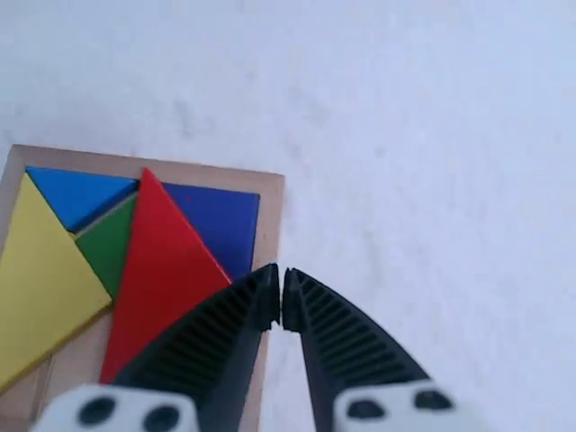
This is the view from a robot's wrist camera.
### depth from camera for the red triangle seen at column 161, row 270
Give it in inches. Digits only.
6

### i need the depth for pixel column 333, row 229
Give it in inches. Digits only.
7

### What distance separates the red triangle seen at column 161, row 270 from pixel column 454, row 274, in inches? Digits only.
5

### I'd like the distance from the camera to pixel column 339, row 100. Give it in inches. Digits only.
8

